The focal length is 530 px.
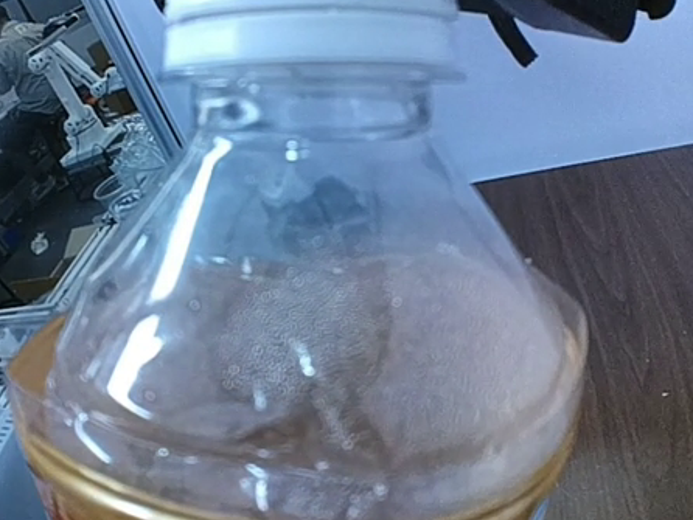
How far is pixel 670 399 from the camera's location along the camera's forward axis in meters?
0.375

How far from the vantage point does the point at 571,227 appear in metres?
0.572

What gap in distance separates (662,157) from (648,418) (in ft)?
1.282

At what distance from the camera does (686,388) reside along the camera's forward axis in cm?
37.6

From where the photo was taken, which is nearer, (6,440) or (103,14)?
(6,440)

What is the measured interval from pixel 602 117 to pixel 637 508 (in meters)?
0.518

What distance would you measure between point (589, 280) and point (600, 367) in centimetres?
11.0

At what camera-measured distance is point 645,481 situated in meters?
0.334

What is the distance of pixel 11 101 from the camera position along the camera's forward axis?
3.067 m

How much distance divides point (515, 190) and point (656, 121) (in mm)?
245

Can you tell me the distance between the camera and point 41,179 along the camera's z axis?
335.3 cm

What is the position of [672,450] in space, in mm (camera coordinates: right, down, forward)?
(257, 150, 343)

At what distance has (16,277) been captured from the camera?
270.7 cm

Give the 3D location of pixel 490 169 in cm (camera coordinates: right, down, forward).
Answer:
(20.5, -12.6, 72.5)

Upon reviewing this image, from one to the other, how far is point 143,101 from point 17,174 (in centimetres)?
318.7

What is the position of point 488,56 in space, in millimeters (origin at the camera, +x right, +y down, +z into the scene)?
(185, -257, 625)

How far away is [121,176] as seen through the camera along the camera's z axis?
39.94 inches

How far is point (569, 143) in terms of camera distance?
26.89 inches

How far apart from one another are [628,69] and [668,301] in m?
0.337
